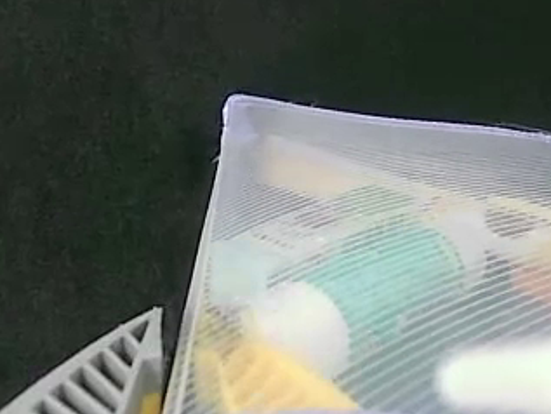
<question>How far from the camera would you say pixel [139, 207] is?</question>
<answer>11.6 inches</answer>
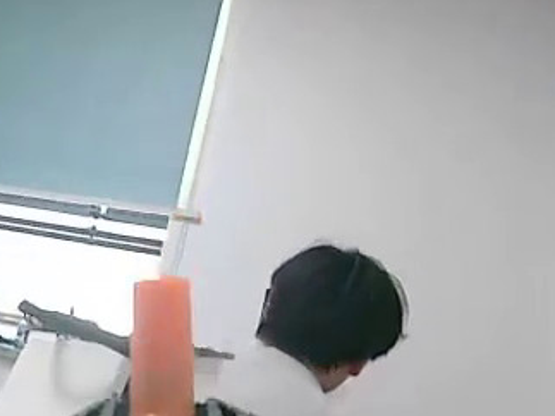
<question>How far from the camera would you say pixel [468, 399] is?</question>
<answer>71.3 inches</answer>
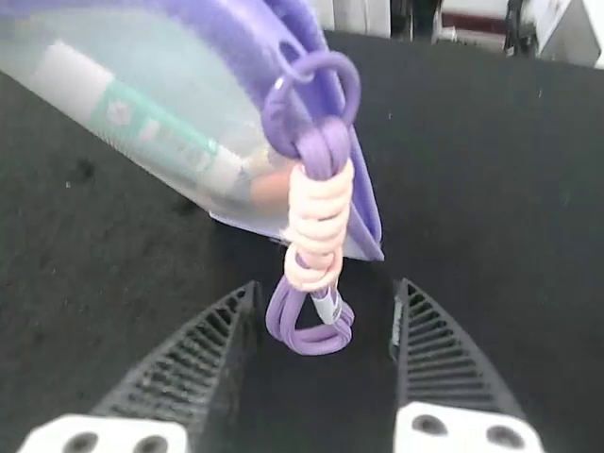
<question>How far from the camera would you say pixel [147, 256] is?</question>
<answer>10.8 inches</answer>
